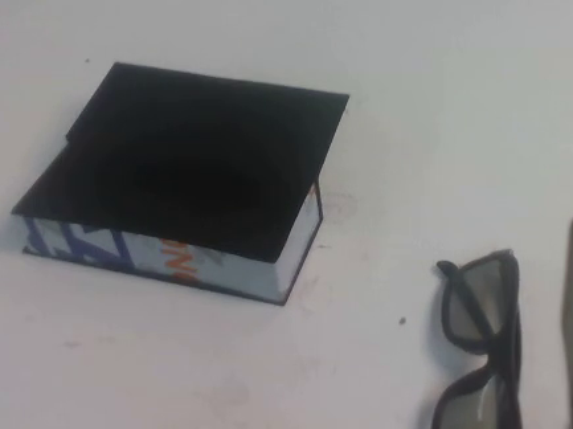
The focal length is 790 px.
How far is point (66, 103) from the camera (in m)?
0.585
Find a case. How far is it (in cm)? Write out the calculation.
Position in the image: (185, 159)
Edge pixels: (63, 148), (321, 201)
Size in pixels = √((321 − 63)² + (201 − 148)²) = 263 px
True size ≈ 16.3 cm
Depth = focal length × true size / size in pixels = 790 × 16.3 / 263 = 49.0 cm
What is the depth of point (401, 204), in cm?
50.4
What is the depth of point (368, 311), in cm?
44.6
